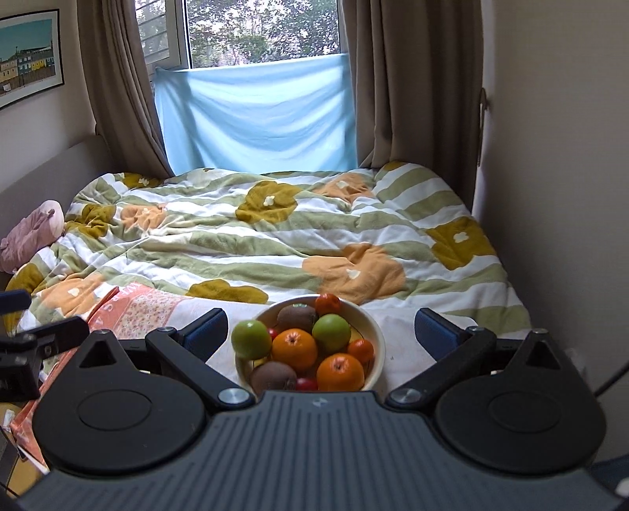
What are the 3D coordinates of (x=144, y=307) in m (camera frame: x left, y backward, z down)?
(0.332, -0.482, 0.126)

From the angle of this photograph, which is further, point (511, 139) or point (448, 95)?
point (448, 95)

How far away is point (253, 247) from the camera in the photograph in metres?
0.92

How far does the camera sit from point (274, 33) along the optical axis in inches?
48.38

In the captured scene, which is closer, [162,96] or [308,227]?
[308,227]

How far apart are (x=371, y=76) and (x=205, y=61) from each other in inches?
37.29

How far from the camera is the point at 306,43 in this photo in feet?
4.11

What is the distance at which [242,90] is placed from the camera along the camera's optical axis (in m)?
1.39

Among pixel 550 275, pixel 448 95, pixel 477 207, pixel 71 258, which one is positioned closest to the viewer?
pixel 550 275

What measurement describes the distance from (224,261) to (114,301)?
0.43m

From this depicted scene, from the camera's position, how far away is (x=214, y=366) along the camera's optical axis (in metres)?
0.38

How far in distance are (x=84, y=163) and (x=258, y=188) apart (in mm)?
1082

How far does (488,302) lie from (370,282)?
310 mm

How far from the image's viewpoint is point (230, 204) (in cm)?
113.2

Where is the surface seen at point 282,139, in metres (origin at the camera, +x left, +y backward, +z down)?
(0.194, -1.531, -0.557)

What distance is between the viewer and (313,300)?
44.7 centimetres

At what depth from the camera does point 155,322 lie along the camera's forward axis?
45.3 centimetres

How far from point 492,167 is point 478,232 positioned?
0.47 metres

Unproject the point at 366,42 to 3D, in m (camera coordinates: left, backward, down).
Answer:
(-0.200, -0.995, -0.823)

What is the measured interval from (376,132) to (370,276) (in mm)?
696

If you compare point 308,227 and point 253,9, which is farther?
point 253,9

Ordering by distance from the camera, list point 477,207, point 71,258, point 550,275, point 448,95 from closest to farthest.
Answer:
1. point 550,275
2. point 71,258
3. point 448,95
4. point 477,207

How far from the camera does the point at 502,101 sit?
0.93 metres
